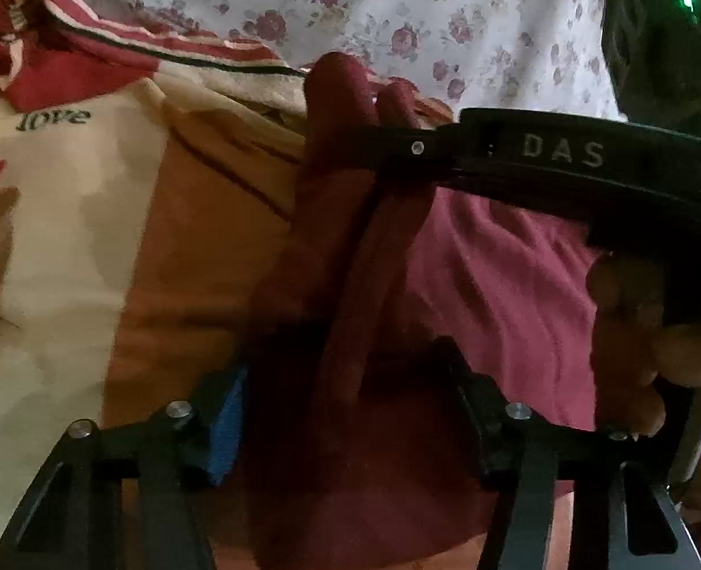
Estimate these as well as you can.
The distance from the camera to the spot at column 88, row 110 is 14.0 cm.
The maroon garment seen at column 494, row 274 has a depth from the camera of 21.2 cm.
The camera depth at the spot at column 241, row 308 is 13.4 cm.
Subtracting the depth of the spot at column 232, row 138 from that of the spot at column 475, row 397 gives -9.7 cm.
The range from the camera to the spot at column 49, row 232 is 10.0 cm.
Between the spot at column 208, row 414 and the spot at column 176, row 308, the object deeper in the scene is the spot at column 176, row 308.
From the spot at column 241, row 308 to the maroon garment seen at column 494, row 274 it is 15.7 cm.
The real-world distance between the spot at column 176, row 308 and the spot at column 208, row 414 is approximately 5.4 cm.
